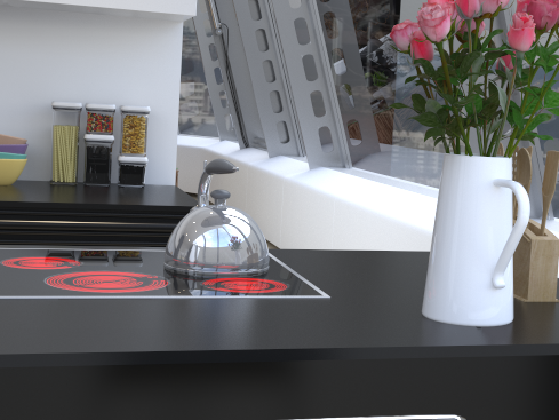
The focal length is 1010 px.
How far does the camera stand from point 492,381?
75.8 inches

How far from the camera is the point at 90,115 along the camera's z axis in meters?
3.96

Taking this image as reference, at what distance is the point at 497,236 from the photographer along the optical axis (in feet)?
5.54

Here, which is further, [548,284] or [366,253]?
[366,253]

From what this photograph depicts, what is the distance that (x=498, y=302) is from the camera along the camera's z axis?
170cm

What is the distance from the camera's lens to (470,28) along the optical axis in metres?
1.65

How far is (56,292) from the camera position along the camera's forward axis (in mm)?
1834

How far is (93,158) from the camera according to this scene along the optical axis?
13.0ft

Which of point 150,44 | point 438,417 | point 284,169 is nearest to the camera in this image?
point 438,417

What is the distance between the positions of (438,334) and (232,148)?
1004 cm

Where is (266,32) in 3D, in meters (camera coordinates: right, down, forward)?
(-0.12, -1.67, 9.57)

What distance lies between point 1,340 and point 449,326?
700 mm

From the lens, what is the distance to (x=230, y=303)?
1804 mm

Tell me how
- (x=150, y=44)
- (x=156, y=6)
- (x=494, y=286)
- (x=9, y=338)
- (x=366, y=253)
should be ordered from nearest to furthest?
(x=9, y=338), (x=494, y=286), (x=366, y=253), (x=156, y=6), (x=150, y=44)

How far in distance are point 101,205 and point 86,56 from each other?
957 millimetres

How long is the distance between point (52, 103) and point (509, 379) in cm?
248

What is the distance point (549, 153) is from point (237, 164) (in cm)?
834

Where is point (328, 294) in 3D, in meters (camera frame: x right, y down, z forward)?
(0.09, 0.16, 1.93)

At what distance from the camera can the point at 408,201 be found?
19.2 feet

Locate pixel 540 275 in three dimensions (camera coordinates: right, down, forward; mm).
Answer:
(508, 128, 1943)

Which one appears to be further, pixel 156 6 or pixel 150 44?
pixel 150 44

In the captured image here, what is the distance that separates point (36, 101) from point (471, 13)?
274 cm
